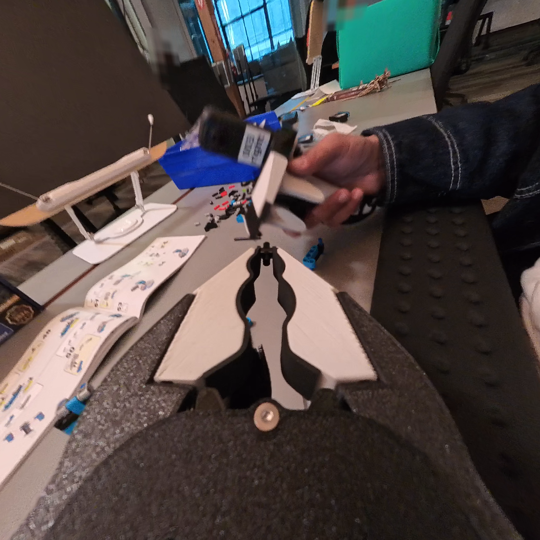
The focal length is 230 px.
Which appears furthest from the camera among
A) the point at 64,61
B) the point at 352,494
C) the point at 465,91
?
the point at 465,91

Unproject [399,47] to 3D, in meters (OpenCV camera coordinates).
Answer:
(0.562, -0.965, 0.981)

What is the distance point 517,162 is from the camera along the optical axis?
0.23 metres

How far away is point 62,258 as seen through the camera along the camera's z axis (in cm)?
52.9

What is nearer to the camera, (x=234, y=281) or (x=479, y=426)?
(x=234, y=281)

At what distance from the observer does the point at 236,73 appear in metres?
3.45

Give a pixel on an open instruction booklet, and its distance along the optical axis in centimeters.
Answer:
(117, 298), 32.6 centimeters

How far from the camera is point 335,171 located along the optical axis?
0.24 metres

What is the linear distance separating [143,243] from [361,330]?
1.620 ft

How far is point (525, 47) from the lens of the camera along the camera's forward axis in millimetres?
3157

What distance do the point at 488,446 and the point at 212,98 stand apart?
1.78m

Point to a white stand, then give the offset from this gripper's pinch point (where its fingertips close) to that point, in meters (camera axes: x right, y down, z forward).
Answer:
(137, 193), offset (-0.320, -0.171, 0.395)

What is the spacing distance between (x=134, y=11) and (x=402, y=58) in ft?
15.94

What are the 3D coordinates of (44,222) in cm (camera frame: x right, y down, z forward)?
(-148.6, -31.2, 149.0)

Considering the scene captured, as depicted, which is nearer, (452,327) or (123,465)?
(123,465)

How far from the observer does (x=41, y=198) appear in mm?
354

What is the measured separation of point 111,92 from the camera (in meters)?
0.44

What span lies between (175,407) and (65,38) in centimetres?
64.9

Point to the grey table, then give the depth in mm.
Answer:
(344, 280), 255 mm

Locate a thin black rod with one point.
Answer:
(243, 238)

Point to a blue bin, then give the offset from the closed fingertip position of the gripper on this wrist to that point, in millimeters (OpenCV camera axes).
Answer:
(204, 169), offset (-169, -244, 432)

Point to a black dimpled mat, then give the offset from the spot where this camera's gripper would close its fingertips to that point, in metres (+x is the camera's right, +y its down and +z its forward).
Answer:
(438, 292), offset (0.142, 0.033, 0.038)

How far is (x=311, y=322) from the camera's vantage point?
3.19 inches
